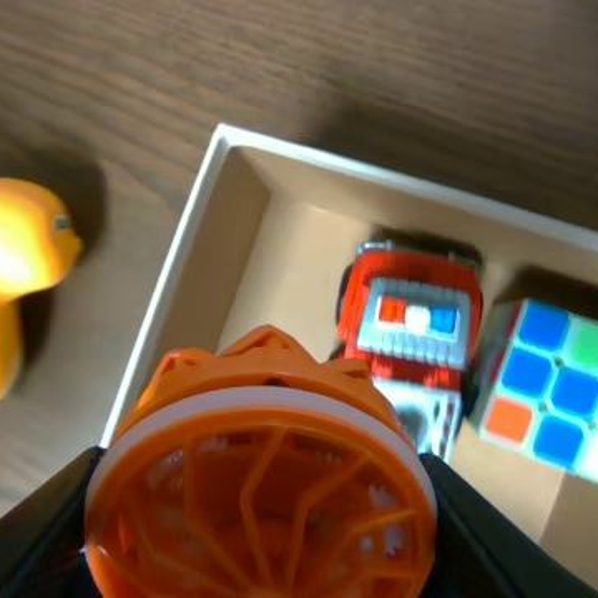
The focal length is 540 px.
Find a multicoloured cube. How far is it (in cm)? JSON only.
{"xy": [573, 376], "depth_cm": 20.3}
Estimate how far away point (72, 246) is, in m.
0.28
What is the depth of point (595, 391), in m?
0.20
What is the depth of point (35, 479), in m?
0.31
